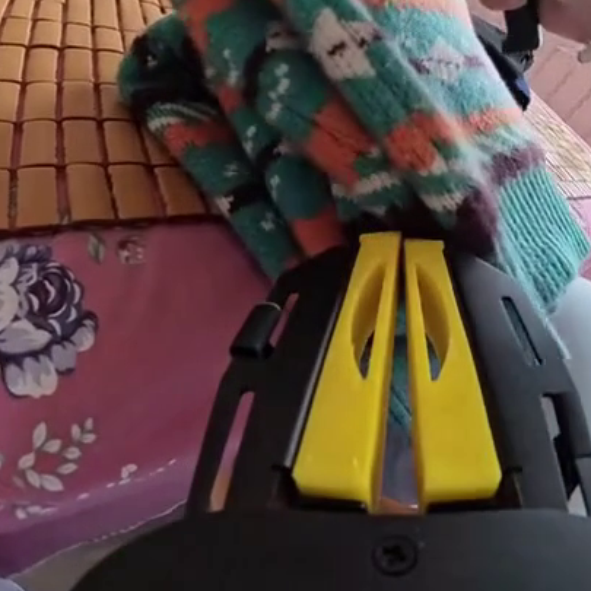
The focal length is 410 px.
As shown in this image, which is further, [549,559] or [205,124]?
[205,124]

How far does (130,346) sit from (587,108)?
2.17 meters

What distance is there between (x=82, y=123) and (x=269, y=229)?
15.2 cm

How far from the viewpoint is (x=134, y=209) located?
0.766 ft

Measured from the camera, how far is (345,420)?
0.245 ft

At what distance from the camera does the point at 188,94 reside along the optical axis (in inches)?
10.18

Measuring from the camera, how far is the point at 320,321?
0.09 metres

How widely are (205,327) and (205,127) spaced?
0.13m

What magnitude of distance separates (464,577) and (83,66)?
1.215ft

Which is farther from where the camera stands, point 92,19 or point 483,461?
point 92,19

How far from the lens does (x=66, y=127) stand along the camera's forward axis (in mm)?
242

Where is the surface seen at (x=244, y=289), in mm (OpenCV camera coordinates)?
(-30, -3, 242)

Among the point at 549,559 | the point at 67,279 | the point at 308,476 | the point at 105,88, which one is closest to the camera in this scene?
the point at 549,559

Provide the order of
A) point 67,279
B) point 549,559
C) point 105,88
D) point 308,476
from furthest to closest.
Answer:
point 105,88 > point 67,279 > point 308,476 > point 549,559

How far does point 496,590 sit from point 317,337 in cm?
6.0

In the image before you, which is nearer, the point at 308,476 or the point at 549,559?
the point at 549,559

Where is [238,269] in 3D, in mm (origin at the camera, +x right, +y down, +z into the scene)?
(-34, -15, 248)

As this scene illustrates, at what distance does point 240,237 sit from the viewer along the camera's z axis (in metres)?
0.26

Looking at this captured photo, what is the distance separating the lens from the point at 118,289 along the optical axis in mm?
210

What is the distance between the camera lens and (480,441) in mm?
65

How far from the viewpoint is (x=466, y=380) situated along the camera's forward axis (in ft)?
0.25

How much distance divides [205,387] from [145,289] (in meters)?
0.06

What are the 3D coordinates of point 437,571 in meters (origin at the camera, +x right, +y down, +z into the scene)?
(0.016, 0.038, 0.047)
